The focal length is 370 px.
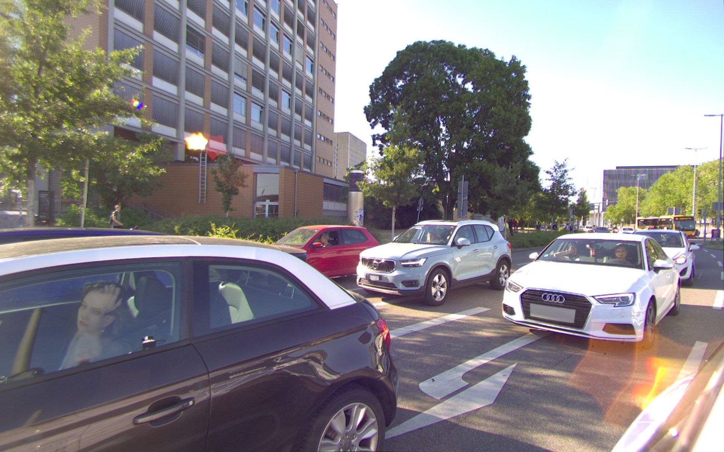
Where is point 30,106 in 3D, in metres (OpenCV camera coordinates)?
(-6.52, -2.22, 7.46)

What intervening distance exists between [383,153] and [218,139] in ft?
91.5

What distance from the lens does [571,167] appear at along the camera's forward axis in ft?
103

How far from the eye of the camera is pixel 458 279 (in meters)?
7.54

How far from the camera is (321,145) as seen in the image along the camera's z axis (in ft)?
203

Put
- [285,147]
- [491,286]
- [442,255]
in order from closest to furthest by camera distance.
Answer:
[442,255] < [491,286] < [285,147]

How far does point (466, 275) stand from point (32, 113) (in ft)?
31.2

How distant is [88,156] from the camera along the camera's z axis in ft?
28.1

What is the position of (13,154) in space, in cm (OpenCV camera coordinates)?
(-655, -124, 715)

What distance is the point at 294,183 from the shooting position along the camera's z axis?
28610 mm

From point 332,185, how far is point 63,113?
1092 inches

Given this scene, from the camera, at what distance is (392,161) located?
51.3 feet

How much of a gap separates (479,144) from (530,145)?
4.64m

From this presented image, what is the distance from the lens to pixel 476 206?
4760cm

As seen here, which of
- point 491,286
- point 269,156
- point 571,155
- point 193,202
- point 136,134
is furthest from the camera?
point 269,156

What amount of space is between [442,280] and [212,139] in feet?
117

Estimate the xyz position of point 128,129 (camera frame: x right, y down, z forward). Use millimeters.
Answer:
(-17547, -6794, 28744)

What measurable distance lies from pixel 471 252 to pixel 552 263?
95.5 inches

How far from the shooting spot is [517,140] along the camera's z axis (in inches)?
1278

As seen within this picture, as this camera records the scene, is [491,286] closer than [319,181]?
Yes

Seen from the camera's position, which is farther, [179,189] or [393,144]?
[179,189]

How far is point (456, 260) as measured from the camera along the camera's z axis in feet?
24.6
